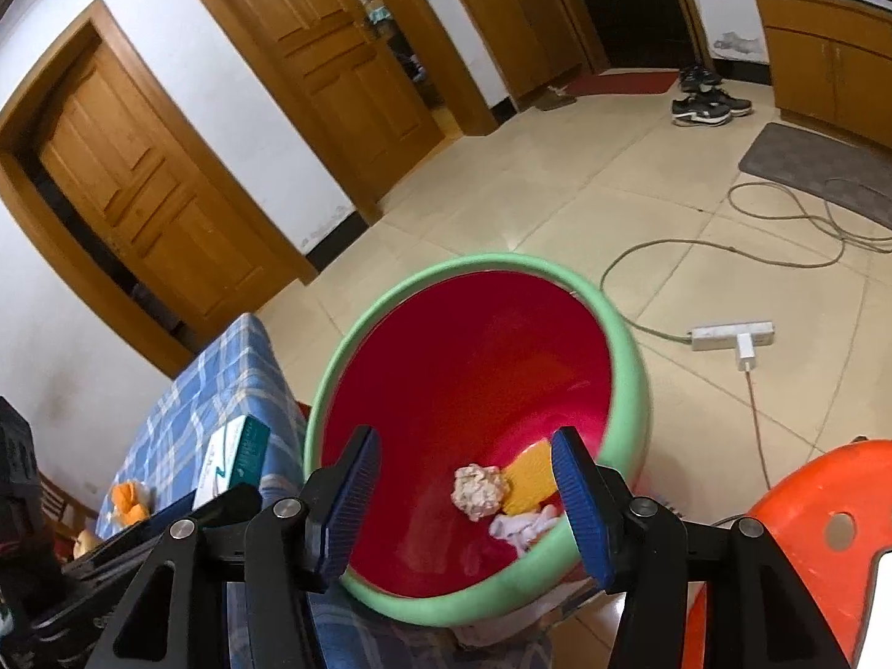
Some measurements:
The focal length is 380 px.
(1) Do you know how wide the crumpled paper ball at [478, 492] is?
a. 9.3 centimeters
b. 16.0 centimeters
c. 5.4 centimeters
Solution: c. 5.4 centimeters
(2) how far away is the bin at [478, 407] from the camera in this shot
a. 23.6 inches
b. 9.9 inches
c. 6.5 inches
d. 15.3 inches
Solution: d. 15.3 inches
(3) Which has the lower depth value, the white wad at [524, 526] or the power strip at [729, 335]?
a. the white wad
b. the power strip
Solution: a. the white wad
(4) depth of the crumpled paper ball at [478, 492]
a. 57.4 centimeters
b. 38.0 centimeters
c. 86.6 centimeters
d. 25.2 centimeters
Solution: b. 38.0 centimeters
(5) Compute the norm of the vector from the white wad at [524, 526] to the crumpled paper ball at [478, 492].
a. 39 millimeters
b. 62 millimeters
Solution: b. 62 millimeters
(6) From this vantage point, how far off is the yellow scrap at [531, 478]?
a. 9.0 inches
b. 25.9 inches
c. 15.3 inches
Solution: c. 15.3 inches
